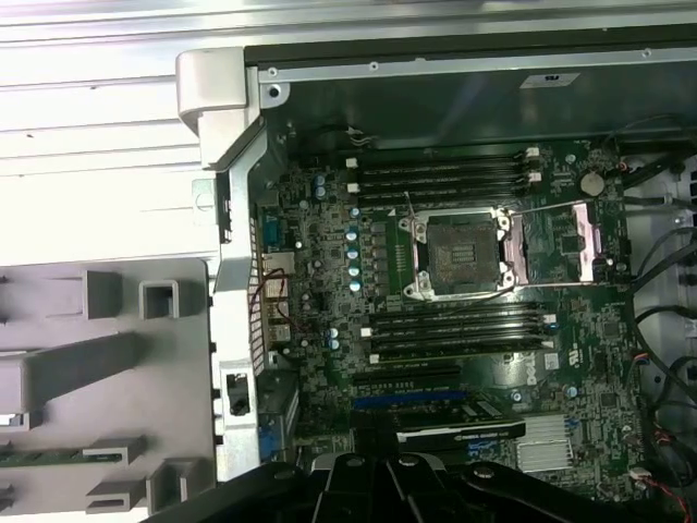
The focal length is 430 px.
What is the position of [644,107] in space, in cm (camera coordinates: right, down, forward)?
(20.9, -11.3, 30.1)

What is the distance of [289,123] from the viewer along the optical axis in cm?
28.3

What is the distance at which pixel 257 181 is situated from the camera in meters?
0.251

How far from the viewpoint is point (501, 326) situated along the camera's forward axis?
1.168 ft

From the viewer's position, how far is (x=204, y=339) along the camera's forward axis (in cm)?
36.7

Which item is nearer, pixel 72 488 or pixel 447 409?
pixel 447 409

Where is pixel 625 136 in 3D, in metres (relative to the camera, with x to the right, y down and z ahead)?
(0.240, -0.113, 0.369)

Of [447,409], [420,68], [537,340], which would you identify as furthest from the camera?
[537,340]

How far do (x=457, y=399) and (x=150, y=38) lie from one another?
0.406 m

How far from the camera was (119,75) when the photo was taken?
0.378 meters

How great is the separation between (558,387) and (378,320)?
161 mm

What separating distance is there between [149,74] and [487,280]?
345mm

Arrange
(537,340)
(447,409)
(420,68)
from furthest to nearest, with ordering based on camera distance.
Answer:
(537,340), (447,409), (420,68)

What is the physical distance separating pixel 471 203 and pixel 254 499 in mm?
311

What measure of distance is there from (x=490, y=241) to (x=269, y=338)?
0.646ft

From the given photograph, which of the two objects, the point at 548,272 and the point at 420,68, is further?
the point at 548,272

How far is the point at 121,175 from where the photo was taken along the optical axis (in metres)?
0.375

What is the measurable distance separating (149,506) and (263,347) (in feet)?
0.499

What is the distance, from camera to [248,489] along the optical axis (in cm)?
9.9

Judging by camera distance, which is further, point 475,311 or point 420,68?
point 475,311

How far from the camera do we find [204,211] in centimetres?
22.2

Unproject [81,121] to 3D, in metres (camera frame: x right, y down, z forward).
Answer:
(-0.236, -0.128, 0.376)

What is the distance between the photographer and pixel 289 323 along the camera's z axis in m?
0.344
